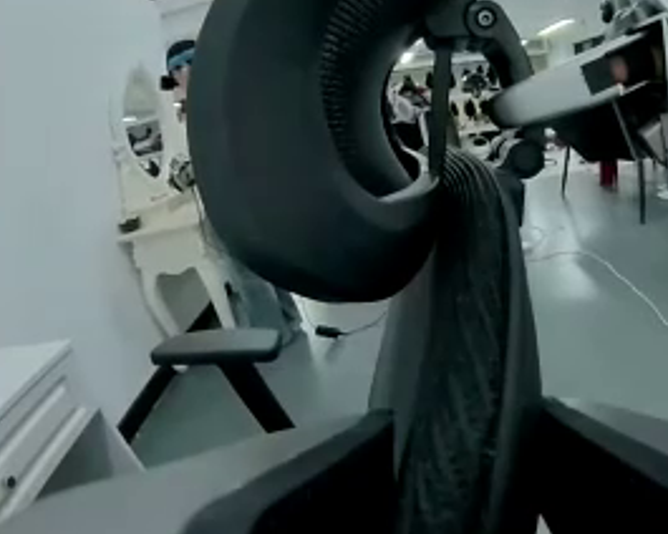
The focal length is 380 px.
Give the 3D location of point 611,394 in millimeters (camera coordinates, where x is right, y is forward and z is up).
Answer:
(1001, 1173, -531)

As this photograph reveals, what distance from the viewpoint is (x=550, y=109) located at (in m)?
0.20

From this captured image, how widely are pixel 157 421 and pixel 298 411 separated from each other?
0.71 meters

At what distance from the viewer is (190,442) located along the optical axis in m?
1.67

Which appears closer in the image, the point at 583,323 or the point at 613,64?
the point at 613,64

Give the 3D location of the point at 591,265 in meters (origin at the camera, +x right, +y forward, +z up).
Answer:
(1.562, 1.996, -0.036)

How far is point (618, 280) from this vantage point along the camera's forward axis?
5.744 feet

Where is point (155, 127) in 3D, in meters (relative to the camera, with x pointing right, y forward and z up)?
(-1.163, 2.331, 0.831)

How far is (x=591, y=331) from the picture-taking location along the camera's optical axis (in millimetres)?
1510

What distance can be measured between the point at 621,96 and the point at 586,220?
3.05m

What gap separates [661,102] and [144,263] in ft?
7.05

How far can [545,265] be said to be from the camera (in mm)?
2169

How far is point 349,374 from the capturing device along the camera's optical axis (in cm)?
183.8

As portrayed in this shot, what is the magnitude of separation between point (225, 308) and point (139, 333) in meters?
0.46

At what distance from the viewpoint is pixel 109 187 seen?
6.271 ft

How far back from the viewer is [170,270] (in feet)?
6.45

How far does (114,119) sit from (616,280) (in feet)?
9.49

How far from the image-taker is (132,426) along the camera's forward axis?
1762 mm

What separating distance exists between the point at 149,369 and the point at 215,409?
436 millimetres
